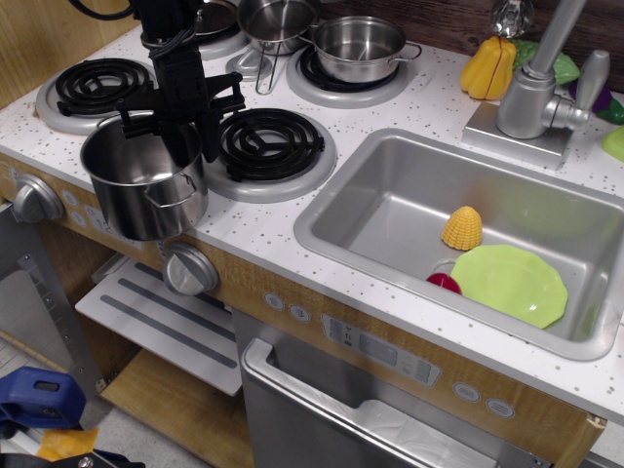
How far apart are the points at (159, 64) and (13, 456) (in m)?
0.28
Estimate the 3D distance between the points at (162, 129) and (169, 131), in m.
0.006
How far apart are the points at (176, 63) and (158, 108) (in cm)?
4.5
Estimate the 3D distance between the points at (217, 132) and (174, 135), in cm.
3.6
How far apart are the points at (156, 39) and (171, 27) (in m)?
0.01
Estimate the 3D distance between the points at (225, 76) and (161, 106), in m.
0.06
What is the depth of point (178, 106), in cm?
43.8
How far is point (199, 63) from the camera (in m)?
0.42
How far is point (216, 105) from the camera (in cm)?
48.4
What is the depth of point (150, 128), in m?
0.47
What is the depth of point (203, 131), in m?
0.49
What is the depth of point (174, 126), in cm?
46.8
